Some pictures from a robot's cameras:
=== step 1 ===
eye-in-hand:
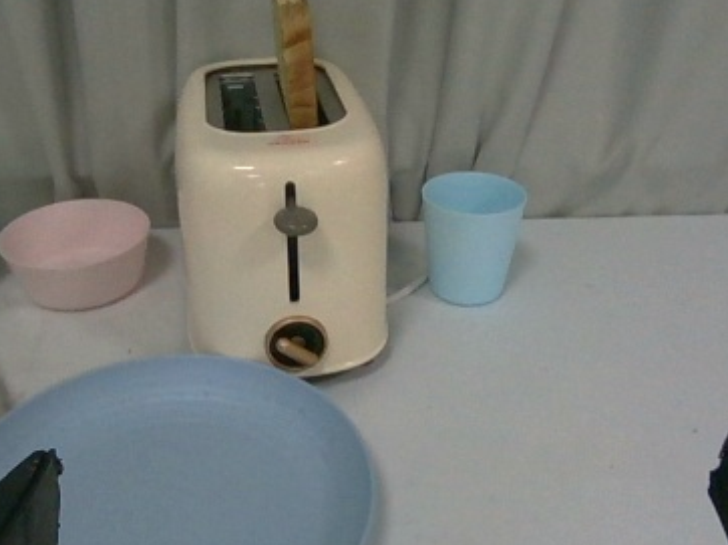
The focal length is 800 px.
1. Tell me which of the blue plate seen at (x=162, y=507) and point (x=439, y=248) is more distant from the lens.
Point (x=439, y=248) is deeper.
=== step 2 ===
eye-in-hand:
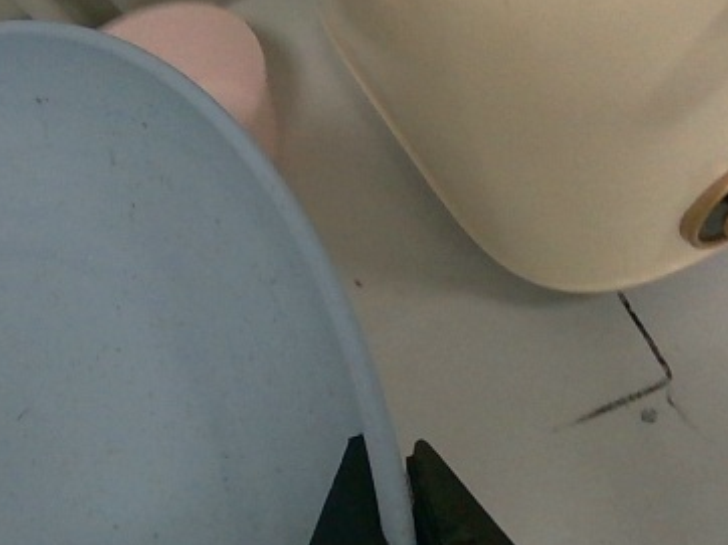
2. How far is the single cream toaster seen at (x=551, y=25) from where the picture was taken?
17.2cm or so.
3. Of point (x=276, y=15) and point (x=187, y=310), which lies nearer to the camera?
Going with point (x=187, y=310).
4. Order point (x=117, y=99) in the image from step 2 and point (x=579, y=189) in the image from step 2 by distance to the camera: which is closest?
Point (x=117, y=99) in the image from step 2, by the look of it.
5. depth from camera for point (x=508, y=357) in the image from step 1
That's 56.8cm.
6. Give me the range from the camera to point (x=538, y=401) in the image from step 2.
Roughly 27.5cm.
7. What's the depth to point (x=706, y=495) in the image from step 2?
24.9cm.
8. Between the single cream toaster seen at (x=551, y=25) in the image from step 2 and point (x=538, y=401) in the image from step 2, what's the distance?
Just about 14.1cm.
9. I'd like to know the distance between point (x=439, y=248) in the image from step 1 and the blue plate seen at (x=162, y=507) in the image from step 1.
28.2cm
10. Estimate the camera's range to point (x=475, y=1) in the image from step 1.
Point (x=475, y=1) in the image from step 1 sits about 60.8cm away.
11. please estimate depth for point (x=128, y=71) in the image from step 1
Estimated at 60.5cm.
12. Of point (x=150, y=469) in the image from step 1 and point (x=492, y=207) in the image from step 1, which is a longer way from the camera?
That's point (x=492, y=207) in the image from step 1.
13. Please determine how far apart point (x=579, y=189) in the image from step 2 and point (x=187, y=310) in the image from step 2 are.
Around 13.1cm.
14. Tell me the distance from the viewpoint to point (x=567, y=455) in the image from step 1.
It's roughly 48.7cm from the lens.
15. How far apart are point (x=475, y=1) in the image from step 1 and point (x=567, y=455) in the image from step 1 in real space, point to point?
Around 33.6cm.
